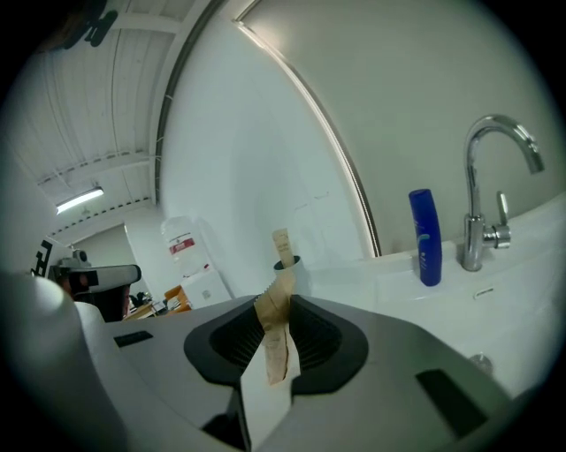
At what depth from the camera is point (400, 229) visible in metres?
0.337

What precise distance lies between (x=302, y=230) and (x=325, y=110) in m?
0.423

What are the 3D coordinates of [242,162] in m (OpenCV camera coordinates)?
(-0.149, -0.251, 0.475)

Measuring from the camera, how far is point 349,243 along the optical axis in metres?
0.322

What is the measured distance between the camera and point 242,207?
0.553m

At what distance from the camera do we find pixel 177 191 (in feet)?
3.985

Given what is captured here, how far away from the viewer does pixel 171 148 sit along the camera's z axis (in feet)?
3.575

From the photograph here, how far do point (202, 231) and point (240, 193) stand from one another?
2.180 ft

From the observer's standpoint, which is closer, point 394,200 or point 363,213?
point 394,200

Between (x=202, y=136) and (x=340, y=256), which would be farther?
(x=202, y=136)

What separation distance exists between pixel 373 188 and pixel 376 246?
195mm

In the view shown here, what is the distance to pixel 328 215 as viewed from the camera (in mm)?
338

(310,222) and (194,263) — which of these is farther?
(194,263)

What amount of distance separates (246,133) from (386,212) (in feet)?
1.790

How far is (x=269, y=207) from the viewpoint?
1.504 feet

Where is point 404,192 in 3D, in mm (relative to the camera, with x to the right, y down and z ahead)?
(362, -103, 303)

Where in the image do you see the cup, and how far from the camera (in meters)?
(302, 280), 0.318 meters

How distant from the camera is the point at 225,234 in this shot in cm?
72.9
